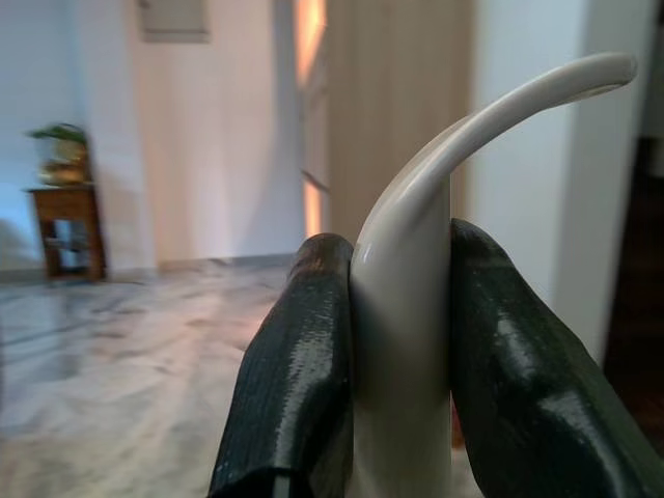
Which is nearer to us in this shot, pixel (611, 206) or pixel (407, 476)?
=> Pixel (407, 476) is in front.
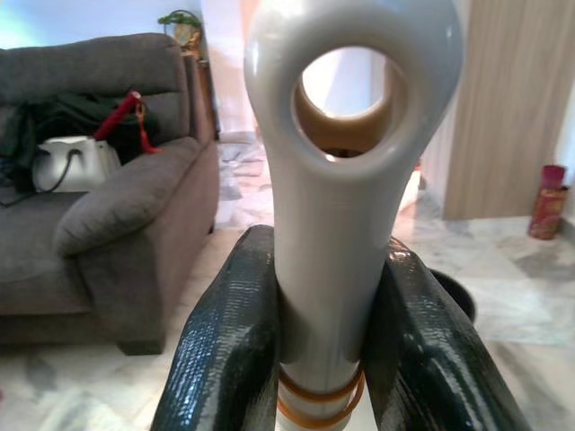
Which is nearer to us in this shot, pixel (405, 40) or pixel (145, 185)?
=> Pixel (405, 40) is in front.
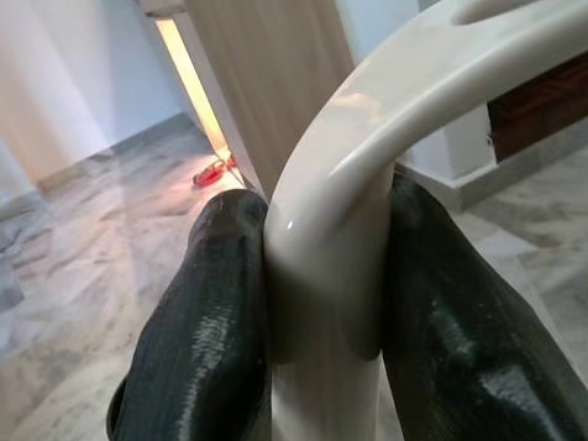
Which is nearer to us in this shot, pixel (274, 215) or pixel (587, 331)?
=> Pixel (274, 215) is in front.
